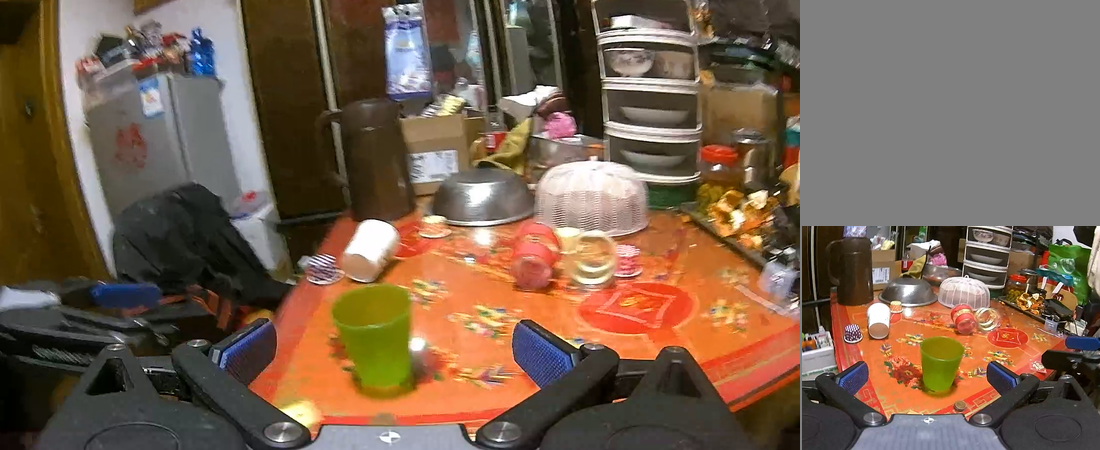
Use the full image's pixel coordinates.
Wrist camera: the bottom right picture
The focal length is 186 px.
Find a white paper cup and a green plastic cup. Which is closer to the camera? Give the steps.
White paper cup: at (878, 323), depth ≈ 44.3 cm
Green plastic cup: at (941, 365), depth ≈ 27.9 cm
Comparison: 27.9 < 44.3
Closer: green plastic cup
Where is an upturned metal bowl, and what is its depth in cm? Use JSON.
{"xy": [908, 293], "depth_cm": 70.9}
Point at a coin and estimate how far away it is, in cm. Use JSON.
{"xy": [960, 405], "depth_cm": 28.6}
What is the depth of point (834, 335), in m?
0.47
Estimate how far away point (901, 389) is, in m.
0.32
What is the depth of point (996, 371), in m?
0.12
